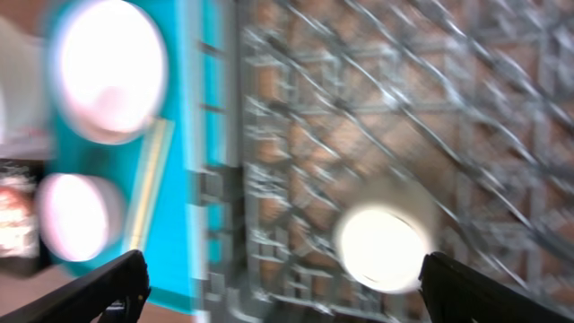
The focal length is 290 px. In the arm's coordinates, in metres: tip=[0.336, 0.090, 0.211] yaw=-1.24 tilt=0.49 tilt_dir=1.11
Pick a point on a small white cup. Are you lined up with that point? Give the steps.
Small white cup: pixel (387, 225)
Going straight down, the gripper lands at: (360, 178)
Gap right in the image: about 0.030 m
Gap up in the image: about -0.011 m
Image right, in the arm's axes = (cos(yaw), sin(yaw)) = (cos(-1.24), sin(-1.24)) = (0.325, -0.946)
Image up, in the arm's axes = (-sin(yaw), cos(yaw)) = (0.946, 0.325)
Move = gap right * image right + gap up * image up = 0.030 * (0.325, -0.946) + (-0.011) * (0.946, 0.325) = (-0.001, -0.032) m
New position = tip + move = (0.336, 0.090) + (-0.001, -0.032) = (0.335, 0.058) m
Distance to move = sqrt((-0.001)^2 + (-0.032)^2) = 0.032 m
Lined up (within 0.02 m)? 0.032 >= 0.02, so no
